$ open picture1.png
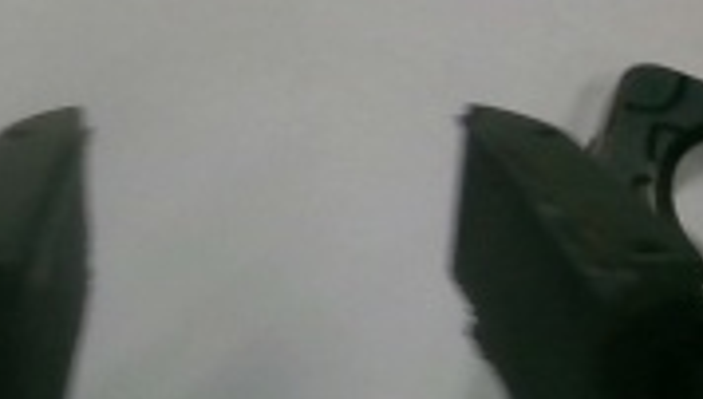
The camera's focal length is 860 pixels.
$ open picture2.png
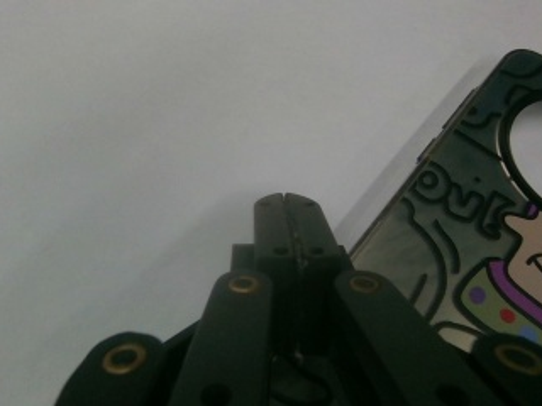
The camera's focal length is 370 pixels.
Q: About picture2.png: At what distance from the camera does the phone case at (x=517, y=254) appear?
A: 0.118 m.
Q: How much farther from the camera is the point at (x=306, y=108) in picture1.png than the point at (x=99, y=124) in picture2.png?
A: 0.072 m.
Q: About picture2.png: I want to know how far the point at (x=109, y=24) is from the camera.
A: 0.147 m.
